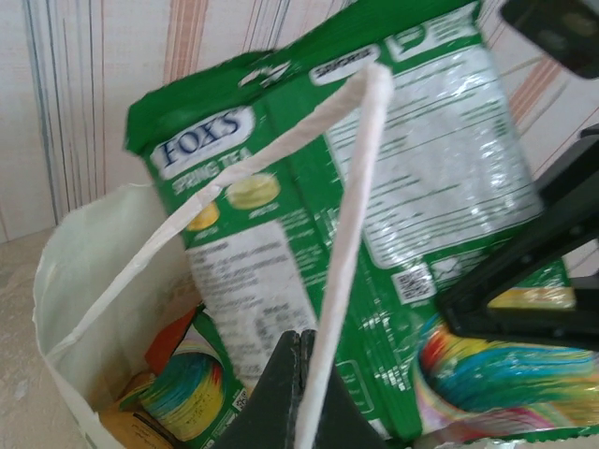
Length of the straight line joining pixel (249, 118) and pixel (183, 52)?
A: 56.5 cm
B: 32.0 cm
B
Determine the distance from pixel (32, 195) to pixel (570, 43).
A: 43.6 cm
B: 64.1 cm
A
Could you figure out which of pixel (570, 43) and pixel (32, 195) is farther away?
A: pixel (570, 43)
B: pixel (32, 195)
B
